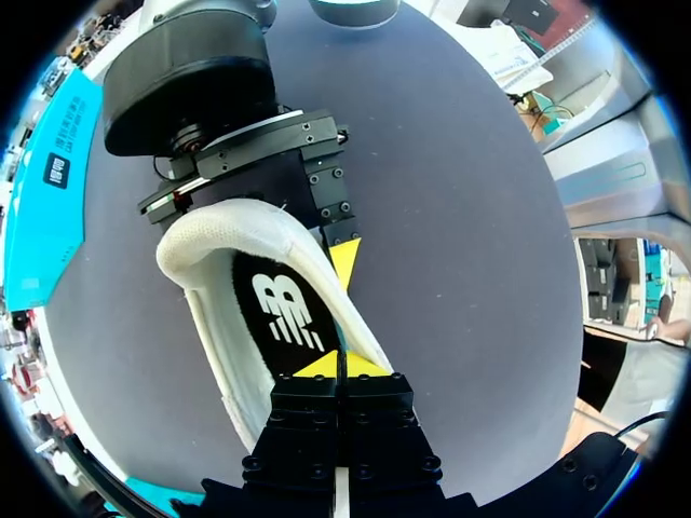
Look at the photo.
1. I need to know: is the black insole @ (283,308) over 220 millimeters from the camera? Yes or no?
No.
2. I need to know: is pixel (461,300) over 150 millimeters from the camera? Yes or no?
Yes.
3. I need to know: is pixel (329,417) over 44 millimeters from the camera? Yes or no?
Yes.
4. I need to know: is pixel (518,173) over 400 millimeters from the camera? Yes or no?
No.
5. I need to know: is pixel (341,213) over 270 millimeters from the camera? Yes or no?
No.
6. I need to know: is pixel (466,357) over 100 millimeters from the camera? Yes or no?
Yes.
